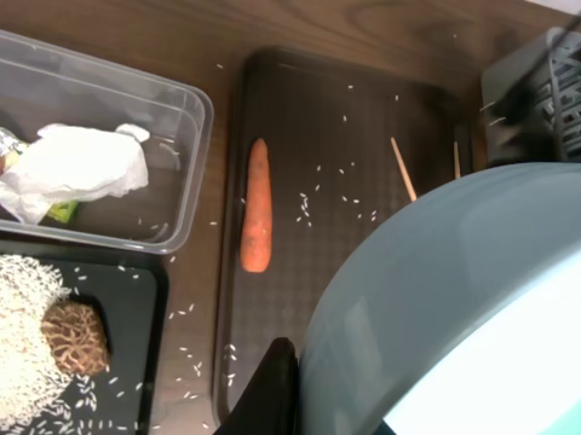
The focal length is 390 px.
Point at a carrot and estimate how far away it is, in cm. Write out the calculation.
Position in the image: (258, 219)
Edge pixels: (254, 272), (262, 139)
Size in the image = √((262 - 254)² + (272 - 139)²) = 133 px
True size ≈ 13.7 cm
Depth = focal length × true size / size in the image = 390 × 13.7 / 133 = 40.2 cm
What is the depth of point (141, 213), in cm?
36.2
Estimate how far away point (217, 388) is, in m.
0.356
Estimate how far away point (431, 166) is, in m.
0.484
